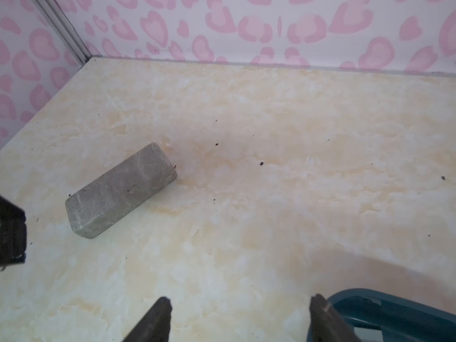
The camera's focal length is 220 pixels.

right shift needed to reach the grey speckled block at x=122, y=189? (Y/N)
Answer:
N
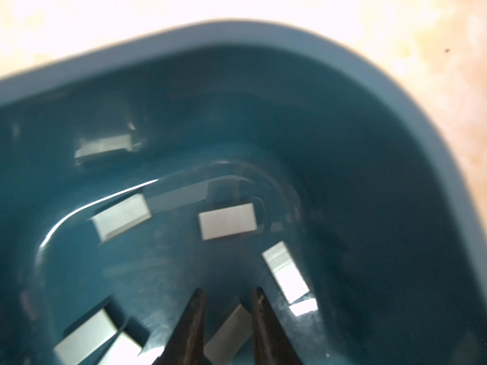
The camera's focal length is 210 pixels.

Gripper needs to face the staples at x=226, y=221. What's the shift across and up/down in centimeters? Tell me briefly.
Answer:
0.1cm to the right and 2.7cm up, then it's aligned.
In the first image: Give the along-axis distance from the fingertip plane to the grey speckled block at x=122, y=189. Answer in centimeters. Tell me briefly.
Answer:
Roughly 22.4cm ahead of the tips.
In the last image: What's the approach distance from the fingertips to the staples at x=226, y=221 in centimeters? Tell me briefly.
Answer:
Close to 1.9cm.
